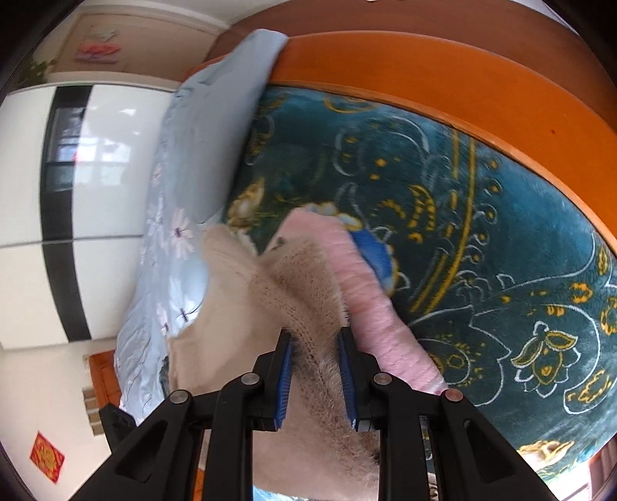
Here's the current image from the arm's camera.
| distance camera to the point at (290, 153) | 32.0 cm |
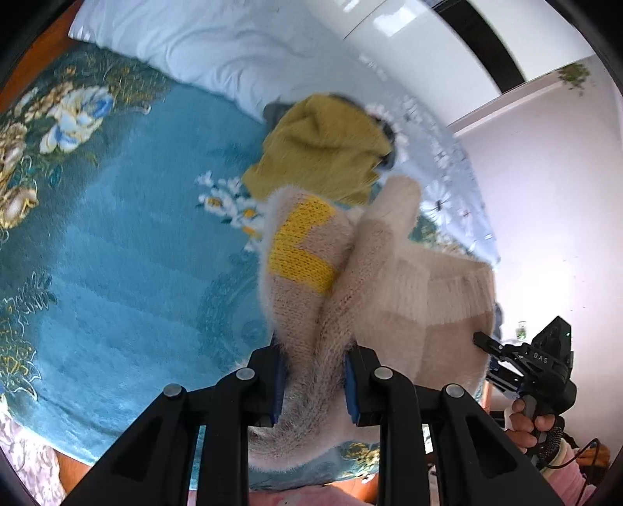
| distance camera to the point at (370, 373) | 7.8 cm |
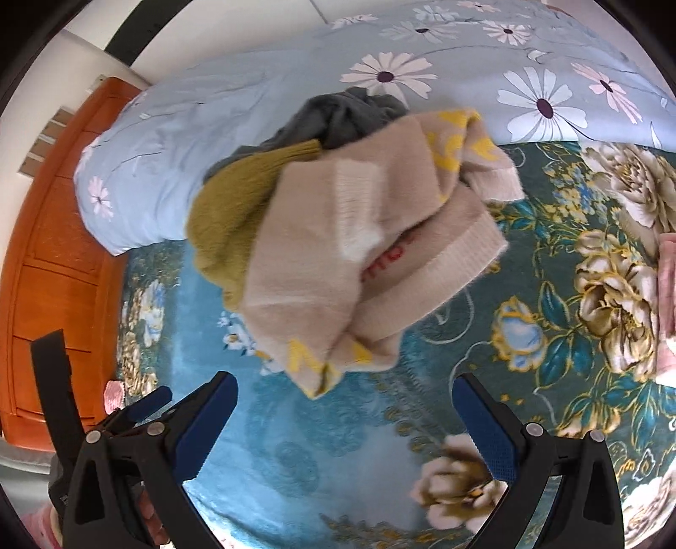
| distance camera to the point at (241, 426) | 39.5 cm |
